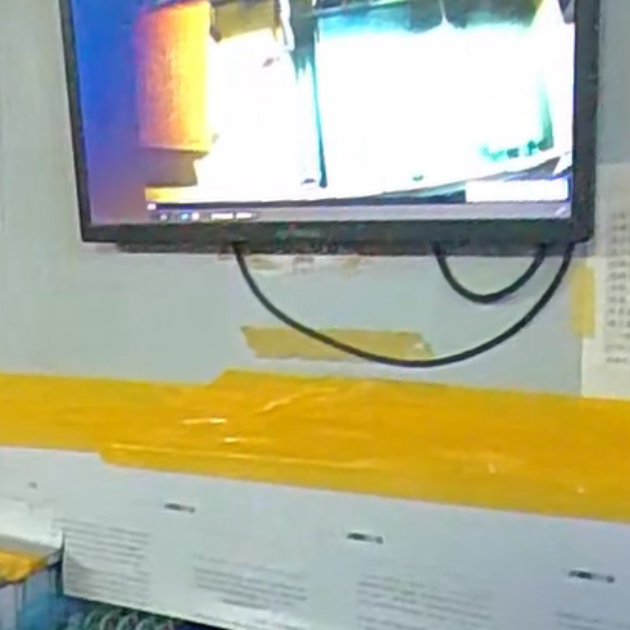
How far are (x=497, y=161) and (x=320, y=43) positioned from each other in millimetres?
202

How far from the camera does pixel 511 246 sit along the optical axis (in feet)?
2.928

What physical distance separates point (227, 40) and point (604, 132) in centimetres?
36.1

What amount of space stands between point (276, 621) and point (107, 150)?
530 mm

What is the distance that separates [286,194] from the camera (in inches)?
38.10

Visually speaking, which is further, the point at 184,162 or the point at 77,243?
the point at 77,243

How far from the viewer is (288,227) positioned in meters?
0.980

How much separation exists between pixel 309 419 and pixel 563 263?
292 millimetres

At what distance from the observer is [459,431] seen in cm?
93.7

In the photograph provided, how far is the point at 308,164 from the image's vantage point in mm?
960

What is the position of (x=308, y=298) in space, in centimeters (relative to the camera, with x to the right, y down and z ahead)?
(-0.7, -1.5, 101.5)

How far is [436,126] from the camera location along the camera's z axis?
2.937 ft

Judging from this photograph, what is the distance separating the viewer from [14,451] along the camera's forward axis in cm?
119.7

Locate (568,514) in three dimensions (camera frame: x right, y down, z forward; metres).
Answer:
(0.222, 0.176, 0.895)

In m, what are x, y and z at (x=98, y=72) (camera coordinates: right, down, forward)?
(-0.234, -0.260, 1.099)

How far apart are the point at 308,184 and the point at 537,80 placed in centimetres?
23.0

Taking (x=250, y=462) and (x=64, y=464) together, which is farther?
(x=64, y=464)

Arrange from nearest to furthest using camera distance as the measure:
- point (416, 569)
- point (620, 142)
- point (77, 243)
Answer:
point (620, 142), point (416, 569), point (77, 243)

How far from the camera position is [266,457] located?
1.034 meters

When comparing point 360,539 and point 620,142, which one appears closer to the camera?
point 620,142

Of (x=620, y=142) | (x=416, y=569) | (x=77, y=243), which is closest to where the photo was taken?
(x=620, y=142)

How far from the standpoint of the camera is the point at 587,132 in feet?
2.770

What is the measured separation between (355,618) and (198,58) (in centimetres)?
56.9
